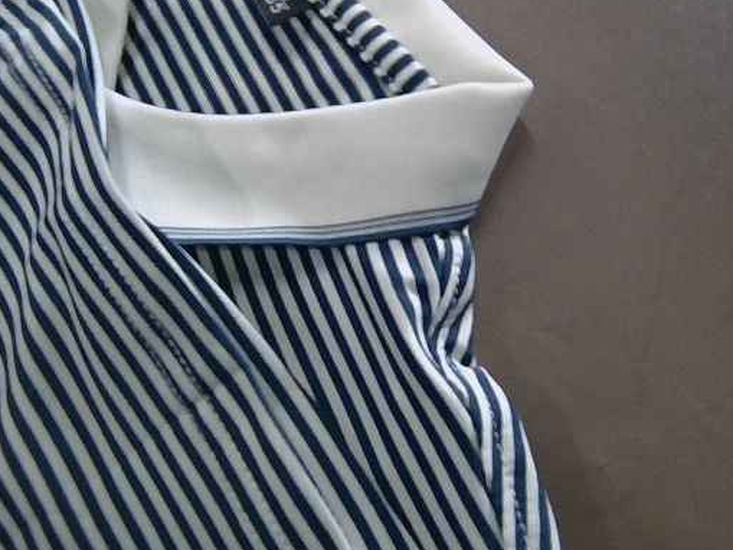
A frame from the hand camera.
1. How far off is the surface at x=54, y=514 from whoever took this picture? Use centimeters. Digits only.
16.7
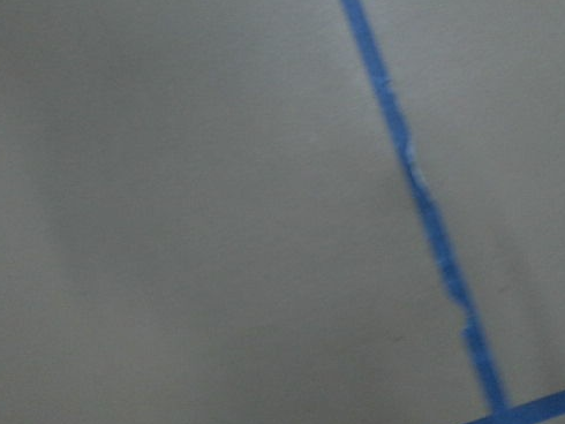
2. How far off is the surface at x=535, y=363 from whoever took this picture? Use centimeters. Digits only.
24.7
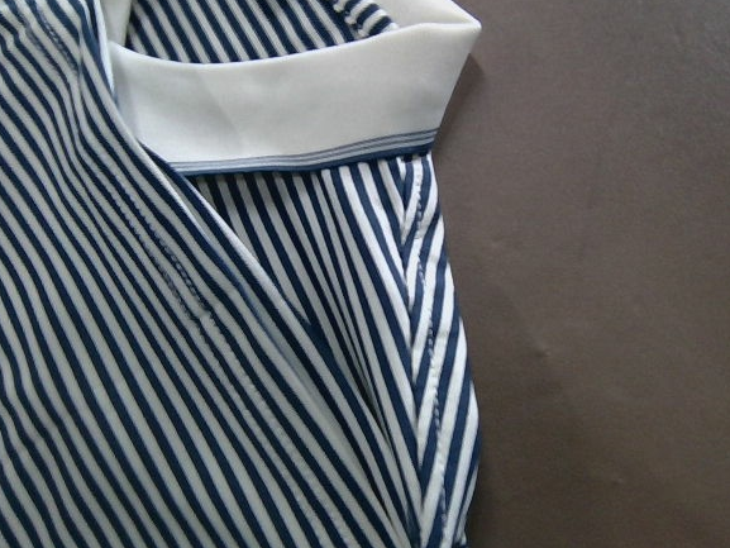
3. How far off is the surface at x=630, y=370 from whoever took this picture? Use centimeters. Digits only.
16.7
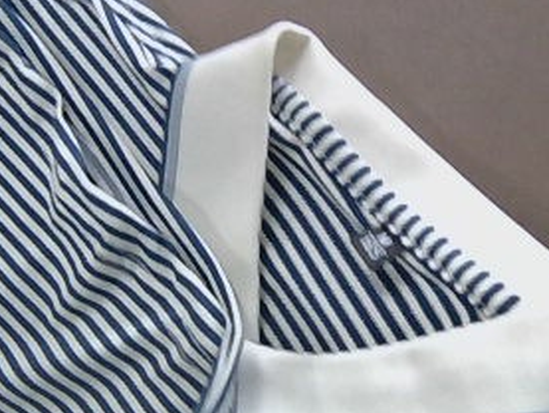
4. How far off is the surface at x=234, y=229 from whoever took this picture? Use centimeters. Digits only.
31.8
